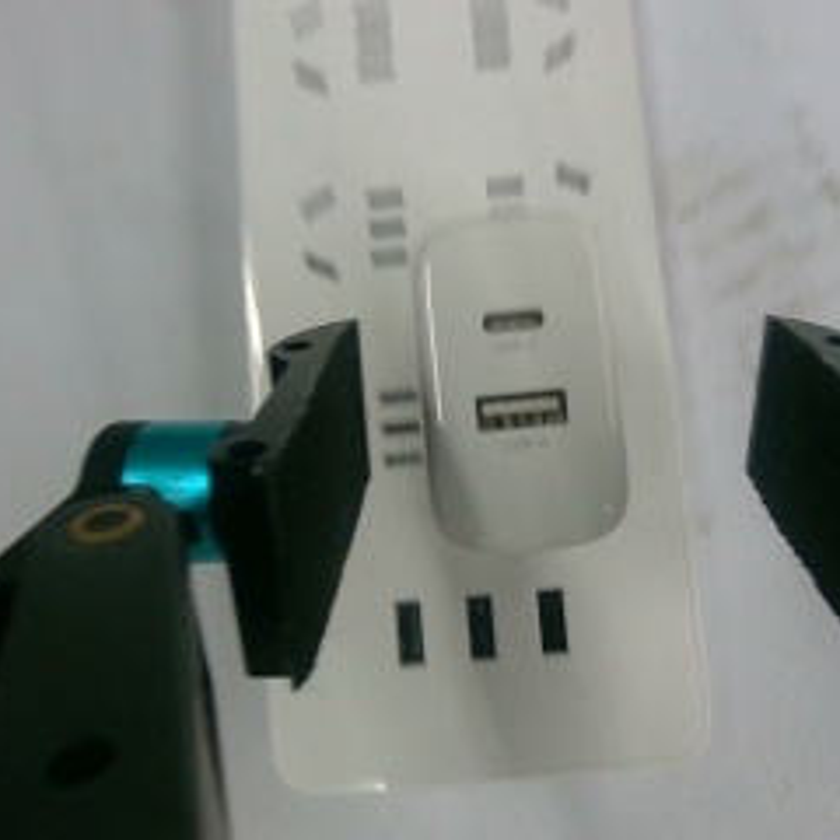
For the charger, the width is 0.039 m.
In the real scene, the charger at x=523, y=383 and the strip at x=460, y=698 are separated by 0.063 m, point to point.
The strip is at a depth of 0.147 m.
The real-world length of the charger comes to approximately 0.070 m.
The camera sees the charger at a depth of 0.154 m.
